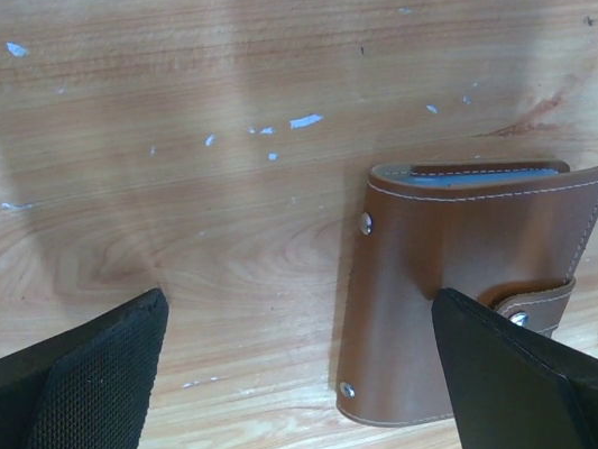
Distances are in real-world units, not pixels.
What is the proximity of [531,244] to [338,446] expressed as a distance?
129mm

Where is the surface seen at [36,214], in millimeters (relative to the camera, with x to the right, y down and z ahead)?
(-69, -2, 128)

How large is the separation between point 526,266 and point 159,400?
0.136m

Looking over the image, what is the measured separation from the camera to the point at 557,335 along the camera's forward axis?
0.217m

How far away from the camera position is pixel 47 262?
135 mm

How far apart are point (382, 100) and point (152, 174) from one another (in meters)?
0.066

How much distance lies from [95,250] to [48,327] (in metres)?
0.032

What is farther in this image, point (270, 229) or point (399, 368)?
point (399, 368)

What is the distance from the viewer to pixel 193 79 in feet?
0.394

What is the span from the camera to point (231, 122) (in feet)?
0.421

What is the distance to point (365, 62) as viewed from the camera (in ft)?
0.424

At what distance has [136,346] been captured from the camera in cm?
12.2

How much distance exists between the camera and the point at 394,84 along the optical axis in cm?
13.4

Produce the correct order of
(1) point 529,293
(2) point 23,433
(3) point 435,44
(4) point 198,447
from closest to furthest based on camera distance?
(2) point 23,433 < (3) point 435,44 < (1) point 529,293 < (4) point 198,447

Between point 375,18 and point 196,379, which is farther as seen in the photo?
point 196,379

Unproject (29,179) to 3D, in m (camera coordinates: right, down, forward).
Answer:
(-0.068, -0.011, 0.122)

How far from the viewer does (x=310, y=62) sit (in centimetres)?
12.5

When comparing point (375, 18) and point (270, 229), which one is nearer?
point (375, 18)

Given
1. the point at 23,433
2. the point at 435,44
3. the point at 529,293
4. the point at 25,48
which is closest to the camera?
the point at 23,433

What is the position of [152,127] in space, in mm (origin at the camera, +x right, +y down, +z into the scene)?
(-37, -25, 124)

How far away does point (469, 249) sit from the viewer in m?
0.148

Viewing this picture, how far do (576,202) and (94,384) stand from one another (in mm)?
142

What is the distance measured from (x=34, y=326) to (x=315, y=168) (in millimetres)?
97
